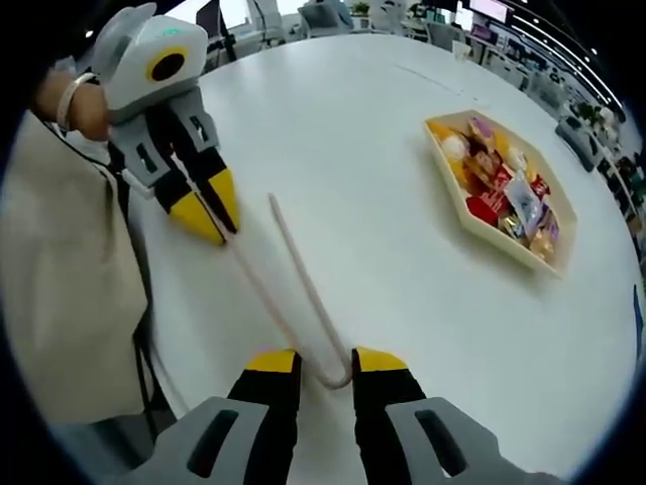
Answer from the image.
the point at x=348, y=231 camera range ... 15.6 cm
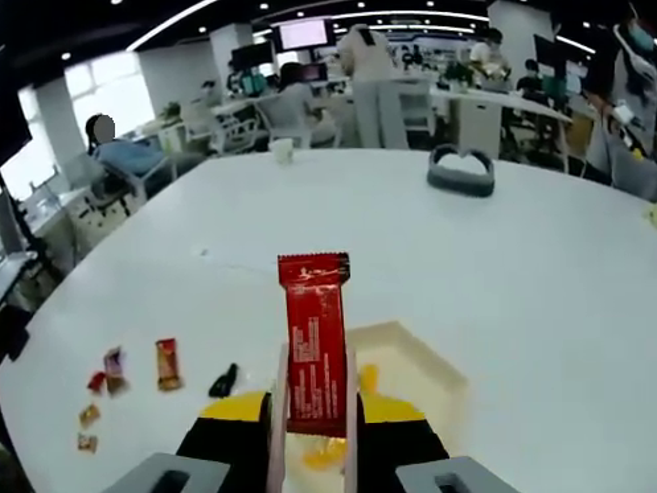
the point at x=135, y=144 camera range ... 153.4 cm
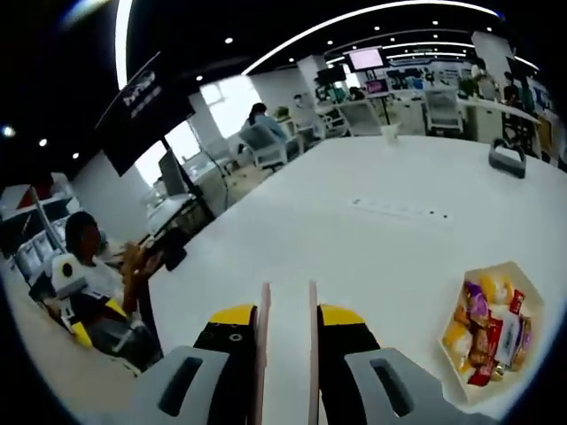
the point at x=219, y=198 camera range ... 240.0 cm
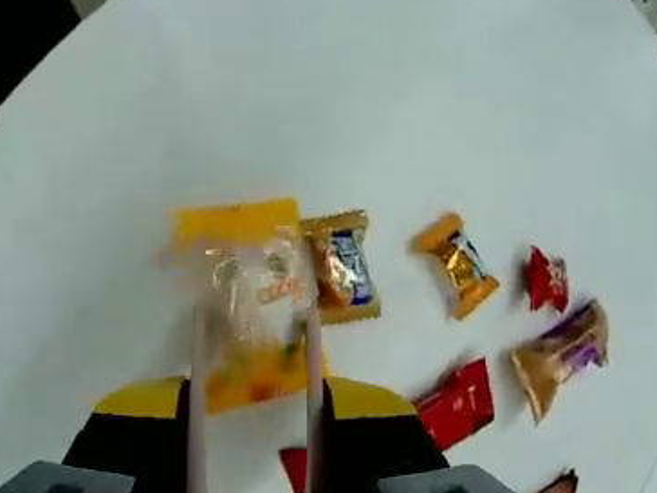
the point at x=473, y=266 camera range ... 16.2 cm
